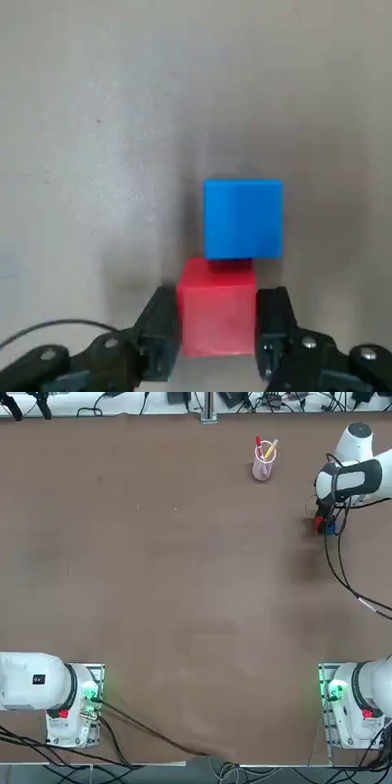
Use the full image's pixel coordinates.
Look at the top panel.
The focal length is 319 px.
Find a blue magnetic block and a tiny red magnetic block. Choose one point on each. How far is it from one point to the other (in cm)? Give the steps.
Blue magnetic block: at (242, 218), depth ≈ 13.9 cm
Tiny red magnetic block: at (216, 316), depth ≈ 13.2 cm
Difference in the image plane ≈ 4.2 cm
Depth difference = 13.9 − 13.2 = 0.7 cm
Straight-line distance = √(difference in the image plane² + depth difference²) = √(4.2² + 0.7²) = 4.3 cm
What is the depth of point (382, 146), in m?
0.18
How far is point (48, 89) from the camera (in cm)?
15.9
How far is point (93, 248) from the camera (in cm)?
16.7
